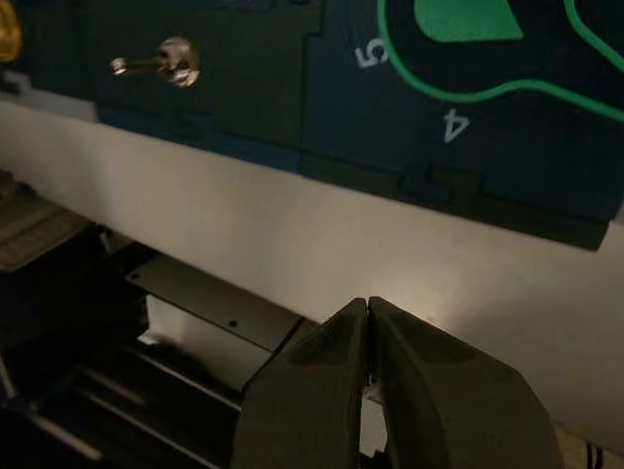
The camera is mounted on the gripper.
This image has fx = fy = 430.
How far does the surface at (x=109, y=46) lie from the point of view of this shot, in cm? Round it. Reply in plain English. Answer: Looking through the camera, the surface at (x=109, y=46) is about 17 cm away.
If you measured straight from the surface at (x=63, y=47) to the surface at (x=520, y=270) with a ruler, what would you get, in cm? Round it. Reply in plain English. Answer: From the surface at (x=63, y=47) to the surface at (x=520, y=270) it is 24 cm.
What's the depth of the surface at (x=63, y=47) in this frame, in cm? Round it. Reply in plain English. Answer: Seen from the camera, the surface at (x=63, y=47) lies at a depth of 18 cm.
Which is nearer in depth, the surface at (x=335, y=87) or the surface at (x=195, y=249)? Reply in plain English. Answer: Comparing how far the surface at (x=335, y=87) and the surface at (x=195, y=249) are from the camera, the nearer is the surface at (x=335, y=87).
